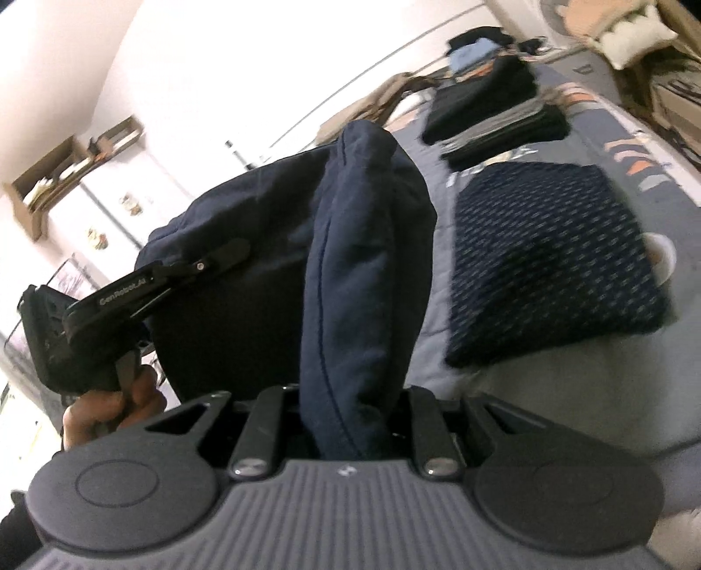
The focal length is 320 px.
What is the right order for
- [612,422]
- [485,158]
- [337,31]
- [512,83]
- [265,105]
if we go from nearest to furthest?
[612,422]
[512,83]
[485,158]
[337,31]
[265,105]

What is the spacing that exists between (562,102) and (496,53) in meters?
0.352

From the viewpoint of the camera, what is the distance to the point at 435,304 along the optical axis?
14.86 inches

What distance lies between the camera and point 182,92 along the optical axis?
1.885 metres

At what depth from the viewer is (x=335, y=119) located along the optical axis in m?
1.541

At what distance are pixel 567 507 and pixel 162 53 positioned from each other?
9.219 ft

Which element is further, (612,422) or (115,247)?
(115,247)

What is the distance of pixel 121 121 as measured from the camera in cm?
203.2

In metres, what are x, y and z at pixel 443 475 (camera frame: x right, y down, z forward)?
(0.018, 0.034, 0.054)

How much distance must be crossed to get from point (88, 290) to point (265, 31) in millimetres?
2261

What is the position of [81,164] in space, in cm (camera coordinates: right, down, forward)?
(-208.7, -102.5, 177.9)

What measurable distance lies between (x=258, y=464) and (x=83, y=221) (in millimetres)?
2723

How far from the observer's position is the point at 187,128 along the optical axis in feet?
7.013

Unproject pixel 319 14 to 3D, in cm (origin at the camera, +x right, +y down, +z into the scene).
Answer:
(-15.4, -158.6, 133.8)

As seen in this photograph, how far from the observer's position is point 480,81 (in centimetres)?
47.8

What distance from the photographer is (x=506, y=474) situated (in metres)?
0.050

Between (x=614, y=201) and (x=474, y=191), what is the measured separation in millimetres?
183

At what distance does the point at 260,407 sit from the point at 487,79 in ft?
2.042

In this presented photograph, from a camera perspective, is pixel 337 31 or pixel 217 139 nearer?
pixel 337 31

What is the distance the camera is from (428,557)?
0.116 ft

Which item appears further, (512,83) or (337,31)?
(337,31)

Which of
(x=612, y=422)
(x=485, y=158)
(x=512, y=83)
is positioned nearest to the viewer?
(x=612, y=422)

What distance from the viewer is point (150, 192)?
2.299 meters
